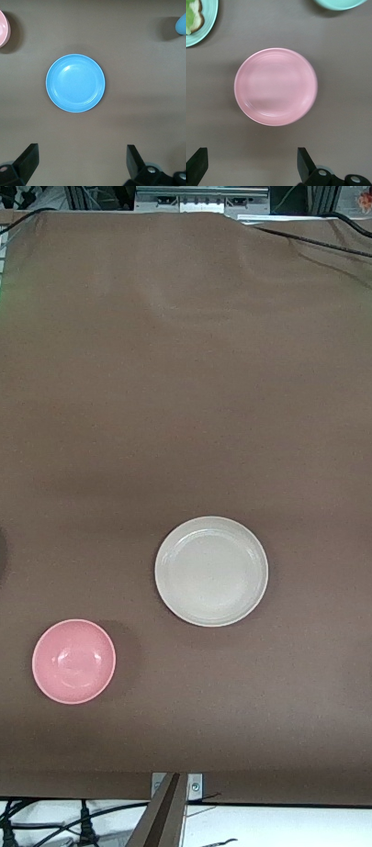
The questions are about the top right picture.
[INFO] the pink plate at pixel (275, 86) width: 20 cm
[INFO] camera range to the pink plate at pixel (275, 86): 39 cm
